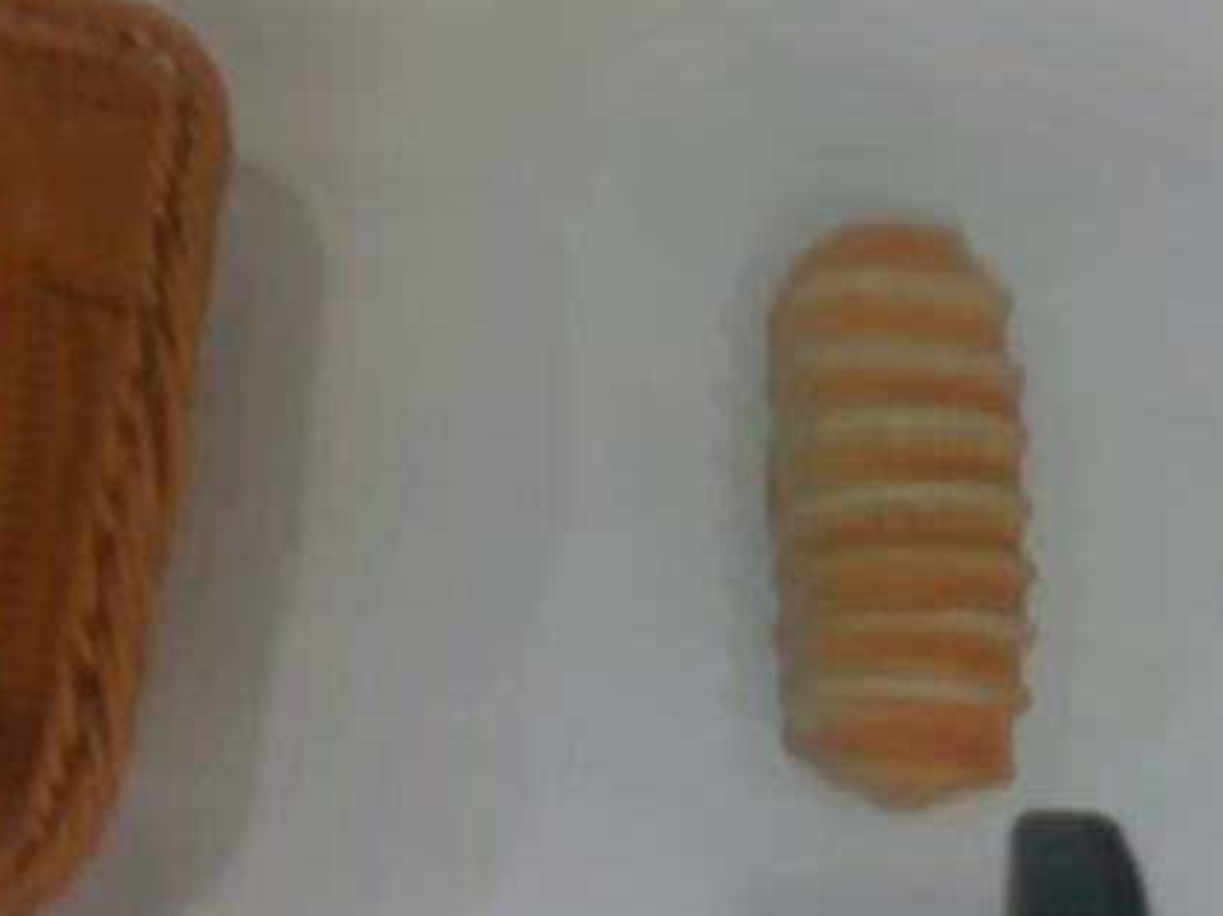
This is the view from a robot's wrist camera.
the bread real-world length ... 141 millimetres.
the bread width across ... 61 millimetres.
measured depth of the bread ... 406 millimetres.
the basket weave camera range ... 398 millimetres.
